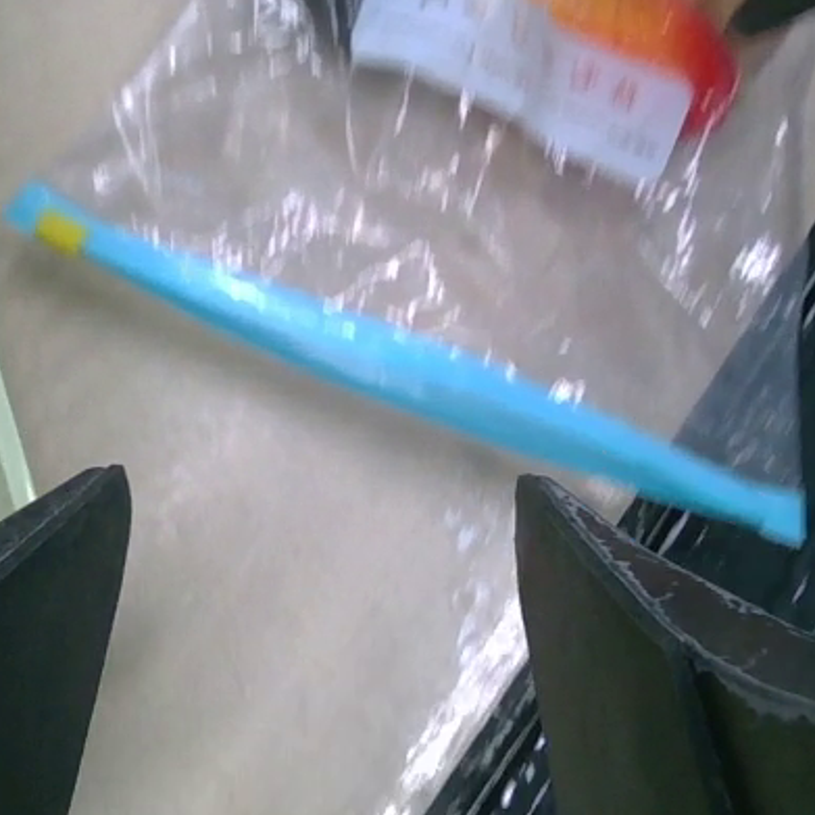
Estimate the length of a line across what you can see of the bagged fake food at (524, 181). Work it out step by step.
True size ≈ 30.1 cm
Endpoints: (50, 166), (798, 190)
Size in pixels = √((798 - 50)² + (190 - 166)²) = 748 px
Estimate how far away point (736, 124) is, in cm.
38.3
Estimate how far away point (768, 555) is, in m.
0.316
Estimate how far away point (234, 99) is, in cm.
33.3
